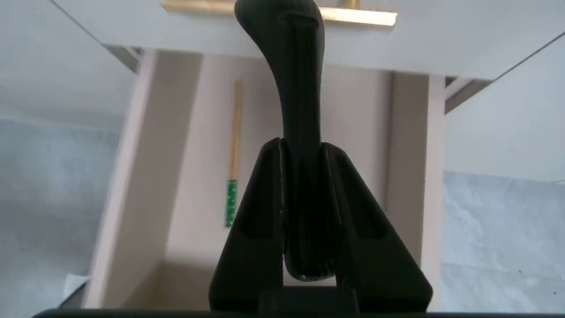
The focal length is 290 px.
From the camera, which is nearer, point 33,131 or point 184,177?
point 184,177

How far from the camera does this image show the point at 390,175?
0.380 meters

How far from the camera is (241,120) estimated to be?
0.421m

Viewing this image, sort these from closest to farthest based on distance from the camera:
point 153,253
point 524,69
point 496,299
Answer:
1. point 524,69
2. point 153,253
3. point 496,299

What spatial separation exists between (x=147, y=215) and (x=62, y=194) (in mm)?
636

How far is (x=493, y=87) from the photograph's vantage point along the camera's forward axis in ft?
0.951

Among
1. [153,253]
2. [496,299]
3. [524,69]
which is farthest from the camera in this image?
[496,299]

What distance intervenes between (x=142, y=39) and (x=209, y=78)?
0.150 meters

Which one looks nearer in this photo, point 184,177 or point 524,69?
point 524,69

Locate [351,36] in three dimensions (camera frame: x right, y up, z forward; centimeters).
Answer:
(5.9, 10.0, 23.5)

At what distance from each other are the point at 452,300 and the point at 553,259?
253mm

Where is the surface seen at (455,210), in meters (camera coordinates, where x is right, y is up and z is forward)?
(0.427, -0.130, 0.695)

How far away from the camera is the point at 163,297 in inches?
15.61

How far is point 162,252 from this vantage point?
1.295ft

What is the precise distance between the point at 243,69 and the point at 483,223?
672 millimetres

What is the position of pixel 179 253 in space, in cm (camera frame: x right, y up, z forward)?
(-14.2, -13.5, 40.2)

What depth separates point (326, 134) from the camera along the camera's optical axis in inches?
16.19

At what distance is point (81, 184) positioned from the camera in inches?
30.81

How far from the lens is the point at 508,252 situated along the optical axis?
0.674 m

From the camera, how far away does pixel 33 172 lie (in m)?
0.801

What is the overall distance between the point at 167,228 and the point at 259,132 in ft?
0.611

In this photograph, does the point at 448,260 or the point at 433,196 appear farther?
the point at 448,260

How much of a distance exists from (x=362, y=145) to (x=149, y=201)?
0.939ft
